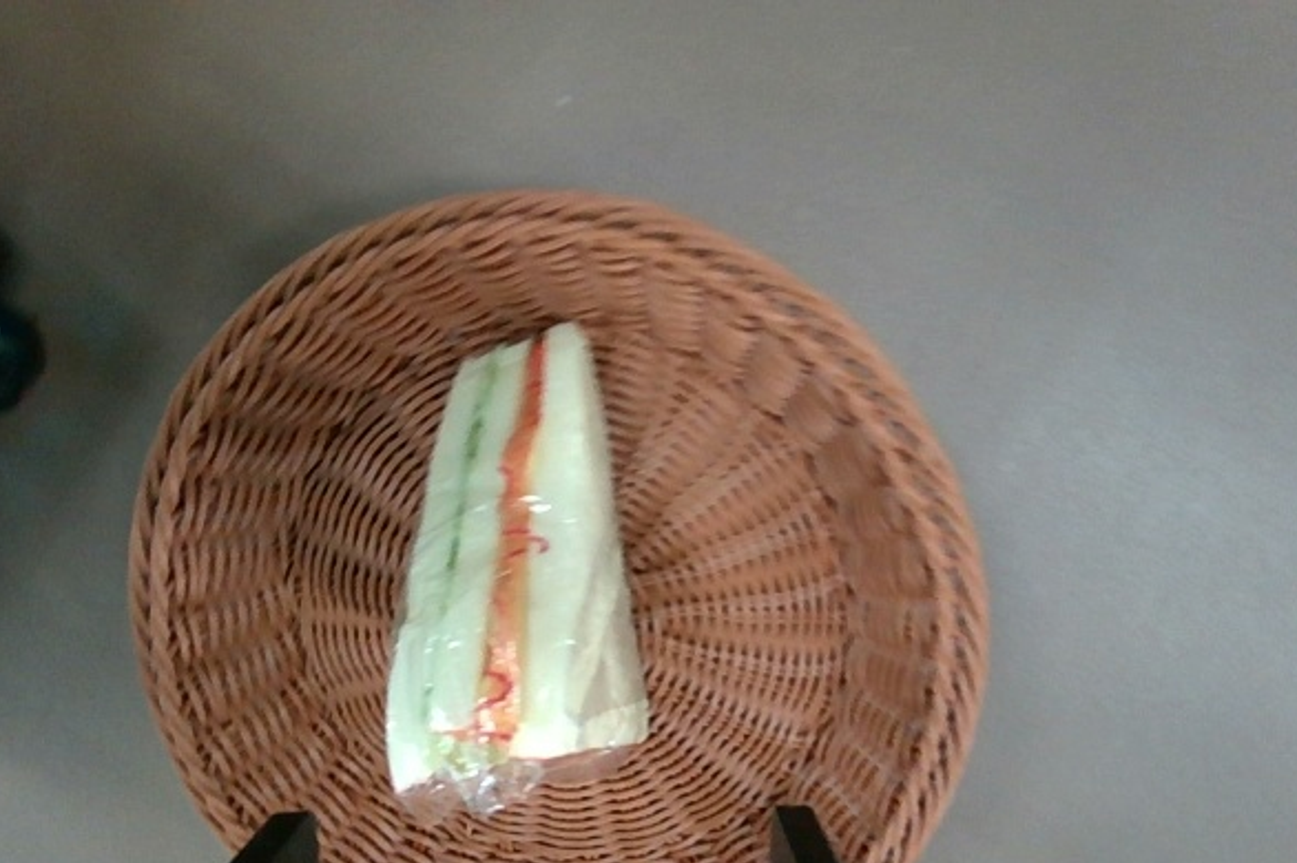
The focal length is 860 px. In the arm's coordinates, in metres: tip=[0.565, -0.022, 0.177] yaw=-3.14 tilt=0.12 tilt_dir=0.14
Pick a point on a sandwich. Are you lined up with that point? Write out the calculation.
Sandwich: pixel (510, 583)
Spot straight below the gripper: (676, 606)
Offset right in the image ≈ -0.036 m
Offset up in the image ≈ 0.029 m
Image right, in the arm's axes = (cos(yaw), sin(yaw)) = (cos(-3.14), sin(-3.14)) = (-1.000, -0.002)
Image up, in the arm's axes = (-sin(yaw), cos(yaw)) = (0.002, -1.000)
Move = offset right · image right + offset up · image up = -0.036 · (-1.000, -0.002) + 0.029 · (0.002, -1.000) = (0.036, -0.029) m
Target = tip + move = (0.565, -0.022) + (0.036, -0.029) = (0.601, -0.051) m
Length of the move = √(0.036² + (-0.029)²) = 0.046 m
Lined up (within 0.02 m)? 0.046 ≥ 0.02, so no
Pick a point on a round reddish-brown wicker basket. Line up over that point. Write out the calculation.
Round reddish-brown wicker basket: pixel (831, 443)
Spot straight below the gripper: (676, 606)
Offset right in the image ≈ 0.054 m
Offset up in the image ≈ 0.061 m
Image right, in the arm's axes = (cos(yaw), sin(yaw)) = (cos(-3.14), sin(-3.14)) = (-1.000, -0.002)
Image up, in the arm's axes = (-sin(yaw), cos(yaw)) = (0.002, -1.000)
Move = offset right · image right + offset up · image up = 0.054 · (-1.000, -0.002) + 0.061 · (0.002, -1.000) = (-0.054, -0.061) m
Target = tip + move = (0.565, -0.022) + (-0.054, -0.061) = (0.511, -0.083) m
Length of the move = √((-0.054)² + (-0.061)²) = 0.081 m
Lined up before the move (within 0.02 m)? 0.081 ≥ 0.02, so no
